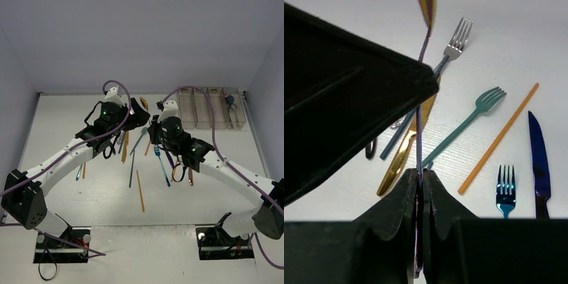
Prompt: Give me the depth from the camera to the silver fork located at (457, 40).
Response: about 44.3 centimetres

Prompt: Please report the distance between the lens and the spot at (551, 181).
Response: about 35.3 centimetres

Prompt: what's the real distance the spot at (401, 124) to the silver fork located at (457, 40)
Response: about 16.1 centimetres

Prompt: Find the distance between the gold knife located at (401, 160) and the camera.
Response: about 40.3 centimetres

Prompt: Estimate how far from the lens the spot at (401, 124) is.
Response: about 41.8 centimetres

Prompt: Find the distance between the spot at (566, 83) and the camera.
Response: about 38.7 centimetres

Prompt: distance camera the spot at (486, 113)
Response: about 39.8 centimetres

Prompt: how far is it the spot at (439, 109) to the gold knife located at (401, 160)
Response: about 9.2 centimetres

